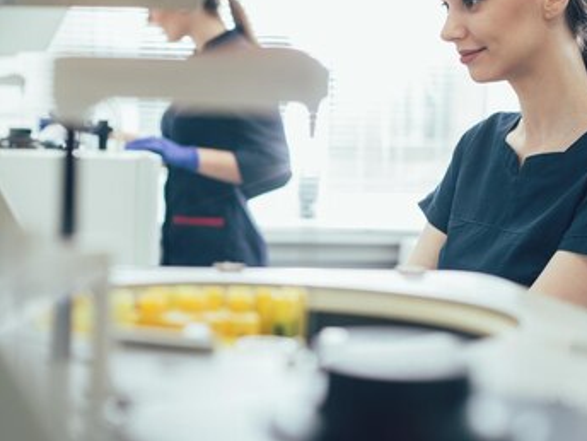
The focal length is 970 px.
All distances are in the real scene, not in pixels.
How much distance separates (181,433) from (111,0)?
7.8 inches

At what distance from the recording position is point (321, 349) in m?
0.31

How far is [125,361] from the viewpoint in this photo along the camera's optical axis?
0.33 m

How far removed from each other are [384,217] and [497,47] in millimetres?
1089

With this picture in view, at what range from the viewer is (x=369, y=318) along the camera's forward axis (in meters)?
0.68

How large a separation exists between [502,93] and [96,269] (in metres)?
1.28

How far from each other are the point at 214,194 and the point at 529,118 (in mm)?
340

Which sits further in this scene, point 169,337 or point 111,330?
point 169,337

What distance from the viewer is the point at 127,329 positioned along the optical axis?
15.4 inches

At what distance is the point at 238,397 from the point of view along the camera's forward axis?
296mm

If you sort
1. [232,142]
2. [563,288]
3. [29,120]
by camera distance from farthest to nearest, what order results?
[563,288] > [232,142] > [29,120]

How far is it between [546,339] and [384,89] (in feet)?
1.61

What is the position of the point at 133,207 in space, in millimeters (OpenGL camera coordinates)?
(-82, 7, -496)

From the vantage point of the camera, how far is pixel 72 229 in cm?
30

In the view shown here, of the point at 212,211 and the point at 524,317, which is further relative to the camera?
the point at 212,211

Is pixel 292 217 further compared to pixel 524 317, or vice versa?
pixel 292 217

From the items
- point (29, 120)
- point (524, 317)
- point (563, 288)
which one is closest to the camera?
point (29, 120)

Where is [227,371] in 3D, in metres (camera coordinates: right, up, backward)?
(-0.02, -0.05, -0.34)

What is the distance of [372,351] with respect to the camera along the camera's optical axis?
275 mm

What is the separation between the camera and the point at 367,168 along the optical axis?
3.40 feet

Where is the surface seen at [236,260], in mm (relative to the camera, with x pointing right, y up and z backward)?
(-50, -35, -854)

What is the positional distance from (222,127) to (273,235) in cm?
54

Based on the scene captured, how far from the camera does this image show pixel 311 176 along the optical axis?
2.22ft
